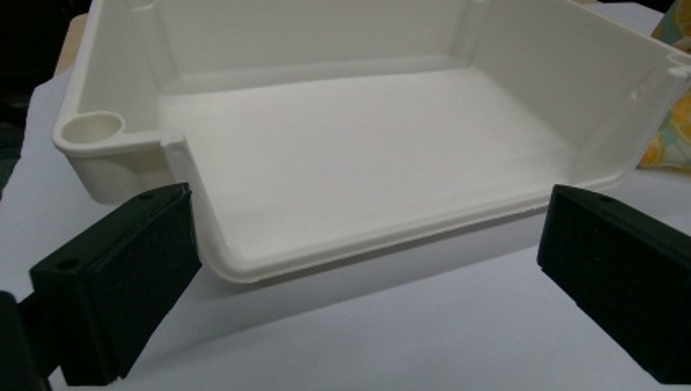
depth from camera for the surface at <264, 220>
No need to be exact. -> around 0.19 metres
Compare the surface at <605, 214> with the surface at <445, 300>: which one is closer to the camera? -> the surface at <605, 214>
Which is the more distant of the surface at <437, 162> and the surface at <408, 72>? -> the surface at <408, 72>
